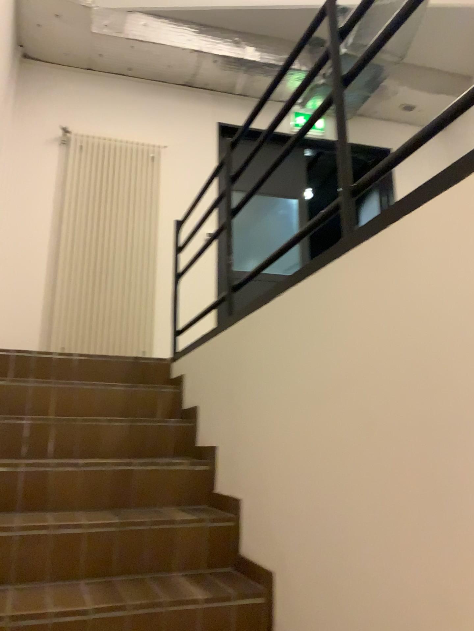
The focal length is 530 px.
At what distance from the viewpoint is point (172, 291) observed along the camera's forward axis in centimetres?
321

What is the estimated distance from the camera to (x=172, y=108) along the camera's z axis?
4.90m

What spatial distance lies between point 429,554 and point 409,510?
3.6 inches

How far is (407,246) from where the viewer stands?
118 centimetres

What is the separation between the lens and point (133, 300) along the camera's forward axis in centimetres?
424

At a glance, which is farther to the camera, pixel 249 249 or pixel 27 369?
pixel 249 249

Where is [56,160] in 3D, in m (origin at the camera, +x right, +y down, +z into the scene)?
(-1.51, -1.25, 4.44)

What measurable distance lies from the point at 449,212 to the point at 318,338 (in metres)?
0.54

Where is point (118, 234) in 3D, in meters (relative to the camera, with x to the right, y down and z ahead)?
(-0.98, -0.62, 4.38)

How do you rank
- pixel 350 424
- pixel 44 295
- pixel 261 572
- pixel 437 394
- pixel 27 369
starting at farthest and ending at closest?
pixel 44 295 > pixel 27 369 > pixel 261 572 > pixel 350 424 > pixel 437 394

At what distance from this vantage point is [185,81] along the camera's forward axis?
4.98m

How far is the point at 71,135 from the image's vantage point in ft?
14.8

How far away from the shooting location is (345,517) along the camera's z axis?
4.16 feet

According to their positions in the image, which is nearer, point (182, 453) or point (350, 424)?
point (350, 424)

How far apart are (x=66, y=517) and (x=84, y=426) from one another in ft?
2.05

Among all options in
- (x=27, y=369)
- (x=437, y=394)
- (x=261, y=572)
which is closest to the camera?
(x=437, y=394)

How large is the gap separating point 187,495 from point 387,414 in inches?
49.0

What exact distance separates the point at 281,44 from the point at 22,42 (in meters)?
2.19

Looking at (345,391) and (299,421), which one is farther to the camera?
(299,421)

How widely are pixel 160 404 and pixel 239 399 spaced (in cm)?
80

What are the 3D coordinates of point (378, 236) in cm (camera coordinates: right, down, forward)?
(34, -18, 128)

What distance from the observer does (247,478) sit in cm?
183

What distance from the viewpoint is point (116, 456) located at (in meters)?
2.27
